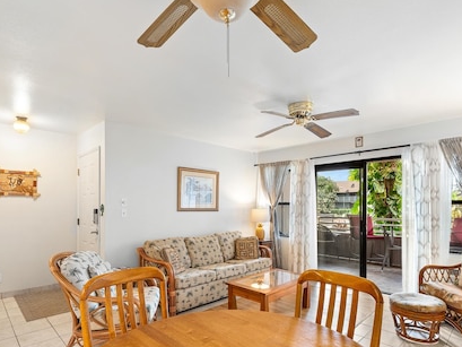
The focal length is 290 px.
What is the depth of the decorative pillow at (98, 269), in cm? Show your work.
Edges: (88, 272), (110, 265)
True span: about 23.3 cm
Span in pixels = sqrt((110 - 88)^2 + (272 - 265)^2) = 23 px
Depth = focal length * true span / span in pixels = 290 * 23.3 / 23 = 293.8 cm
